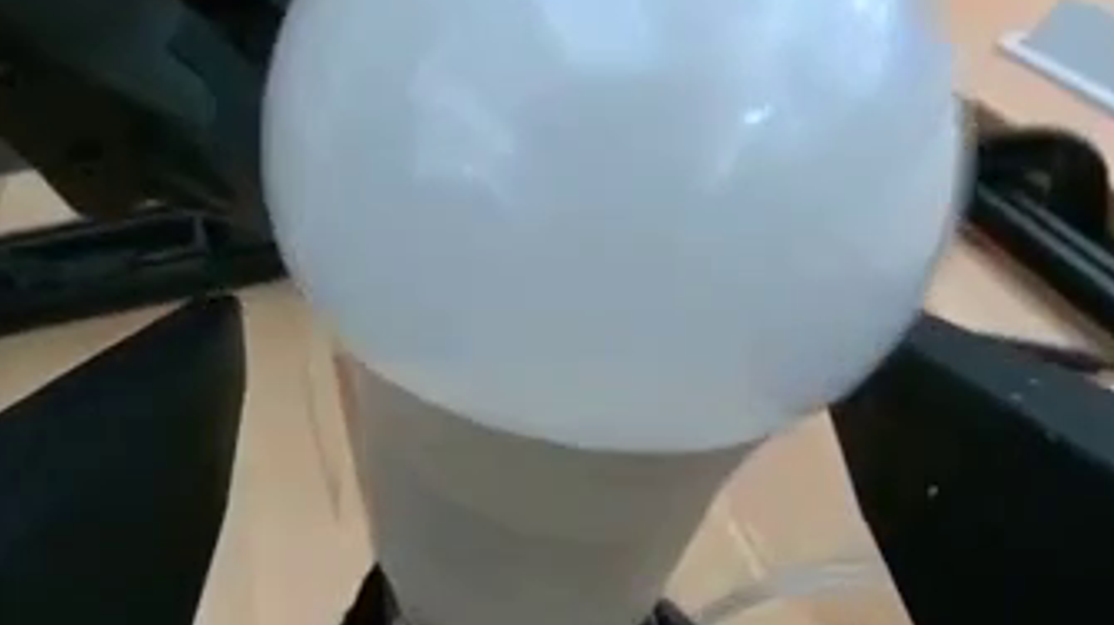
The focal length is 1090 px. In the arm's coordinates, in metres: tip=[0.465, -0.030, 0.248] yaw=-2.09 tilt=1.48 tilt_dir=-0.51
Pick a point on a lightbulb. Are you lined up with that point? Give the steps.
Lightbulb: at (613, 197)
Spot straight below the gripper: below the image
Error right in the image ~ 0.001 m
Error up in the image ~ -0.030 m, after correcting for the viewing angle (in raw pixels, the point is above the landing spot)
Image right, in the arm's axes = (cos(yaw), sin(yaw)) = (cos(-2.09), sin(-2.09)) = (-0.496, -0.868)
Image up, in the arm's axes = (-sin(yaw), cos(yaw)) = (0.868, -0.496)
Move = error right * image right + error up * image up = 0.001 * (-0.496, -0.868) + (-0.030) * (0.868, -0.496) = (-0.027, 0.014) m
Target = tip + move = (0.465, -0.030) + (-0.027, 0.014) = (0.438, -0.016) m
Length of the move = sqrt((-0.027)**2 + 0.014**2) = 0.030 m
Lined up (within 0.02 m)? 0.030 >= 0.02, so no
